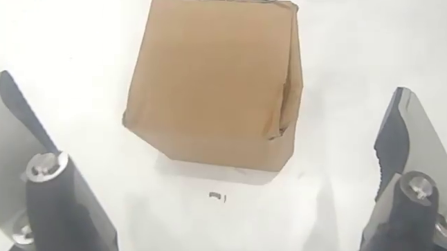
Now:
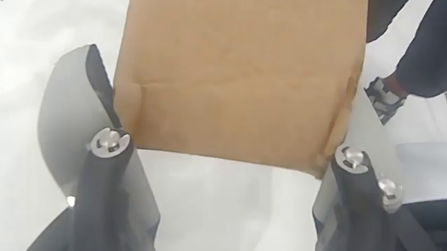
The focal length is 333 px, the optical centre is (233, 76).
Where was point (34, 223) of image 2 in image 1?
hidden
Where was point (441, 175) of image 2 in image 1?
out of view
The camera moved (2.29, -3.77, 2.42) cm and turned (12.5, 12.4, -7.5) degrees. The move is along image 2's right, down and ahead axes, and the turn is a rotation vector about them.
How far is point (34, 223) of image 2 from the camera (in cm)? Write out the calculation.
Same point in image 1: hidden, so can't triangulate
Depth ≈ 20.9 cm
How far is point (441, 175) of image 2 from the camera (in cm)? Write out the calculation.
Same point in image 1: out of view, so can't triangulate
Depth ≈ 65.6 cm
